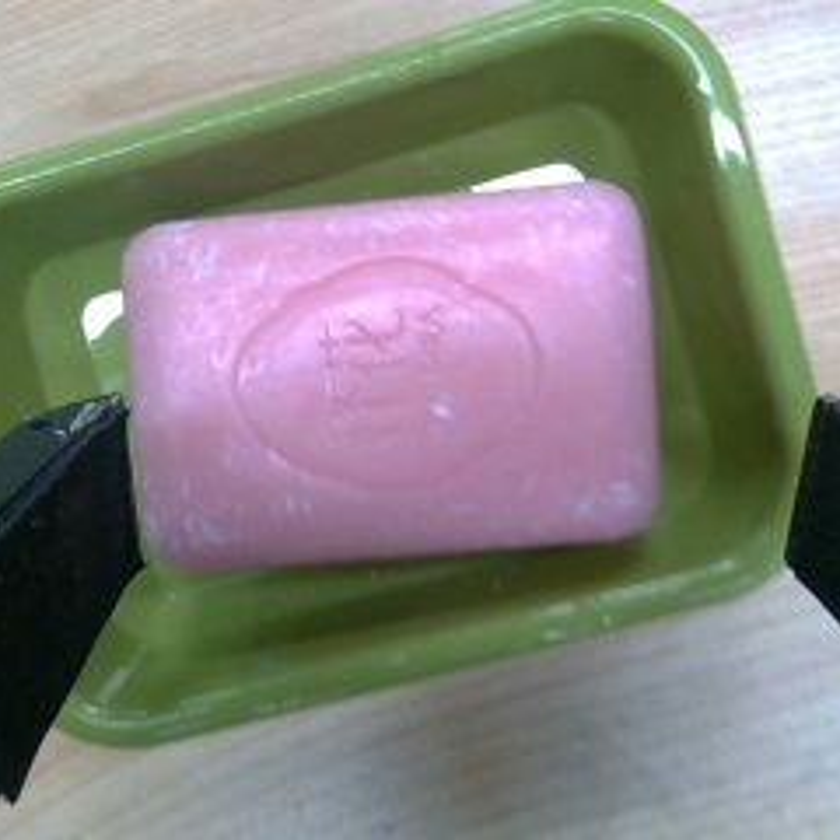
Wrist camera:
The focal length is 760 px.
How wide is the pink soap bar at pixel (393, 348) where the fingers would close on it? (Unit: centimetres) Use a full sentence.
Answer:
The pink soap bar at pixel (393, 348) has a width of 5 cm.
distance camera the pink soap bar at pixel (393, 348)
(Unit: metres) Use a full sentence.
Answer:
The depth of the pink soap bar at pixel (393, 348) is 0.10 m.
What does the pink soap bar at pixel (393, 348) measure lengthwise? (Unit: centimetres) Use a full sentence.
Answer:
Along its longest axis, the pink soap bar at pixel (393, 348) measures 7 cm.
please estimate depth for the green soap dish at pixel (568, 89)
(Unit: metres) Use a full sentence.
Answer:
The distance from the camera to the green soap dish at pixel (568, 89) is 0.12 m.
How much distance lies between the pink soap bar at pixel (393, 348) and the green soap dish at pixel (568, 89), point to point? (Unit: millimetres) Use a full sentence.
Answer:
The actual distance between the pink soap bar at pixel (393, 348) and the green soap dish at pixel (568, 89) is close to 54 mm.
